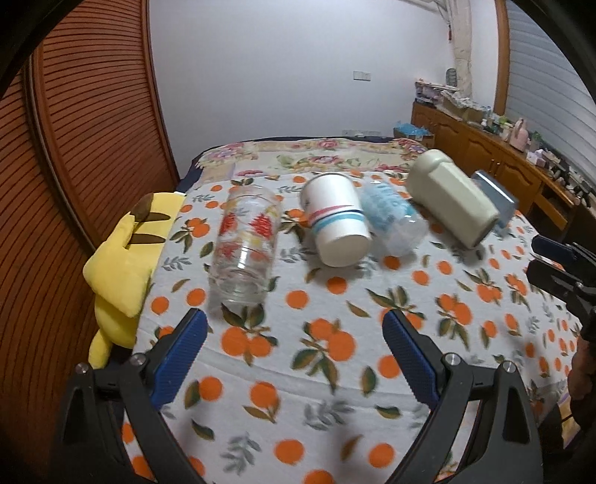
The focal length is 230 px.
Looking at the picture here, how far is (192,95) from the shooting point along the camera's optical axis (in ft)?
4.989

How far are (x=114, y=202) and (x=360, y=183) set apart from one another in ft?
2.417

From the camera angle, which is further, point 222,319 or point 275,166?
point 275,166

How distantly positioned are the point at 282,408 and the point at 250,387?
3.0cm

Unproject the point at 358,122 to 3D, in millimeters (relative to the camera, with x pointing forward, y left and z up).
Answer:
(1940, -608, 1230)

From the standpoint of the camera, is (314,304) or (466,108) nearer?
(314,304)

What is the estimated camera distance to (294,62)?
1470mm

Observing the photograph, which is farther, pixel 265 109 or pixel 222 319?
pixel 265 109

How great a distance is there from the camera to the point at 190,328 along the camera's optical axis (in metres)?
0.093

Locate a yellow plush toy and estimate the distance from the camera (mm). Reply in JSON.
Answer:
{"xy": [123, 260], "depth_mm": 331}

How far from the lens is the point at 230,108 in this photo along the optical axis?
1.689 meters

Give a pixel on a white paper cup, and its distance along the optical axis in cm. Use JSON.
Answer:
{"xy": [335, 219], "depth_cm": 21.0}

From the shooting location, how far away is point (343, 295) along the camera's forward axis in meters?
0.211

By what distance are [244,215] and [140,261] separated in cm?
29.2

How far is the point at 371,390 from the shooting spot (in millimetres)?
145

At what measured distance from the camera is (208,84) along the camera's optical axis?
4.878ft

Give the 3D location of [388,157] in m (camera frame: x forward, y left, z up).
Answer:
(1.130, -0.514, 0.505)

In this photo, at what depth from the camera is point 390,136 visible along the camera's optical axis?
6.761ft

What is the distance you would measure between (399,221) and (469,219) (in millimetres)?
108

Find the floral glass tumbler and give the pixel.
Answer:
(244, 246)

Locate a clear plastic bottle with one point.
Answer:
[391,219]
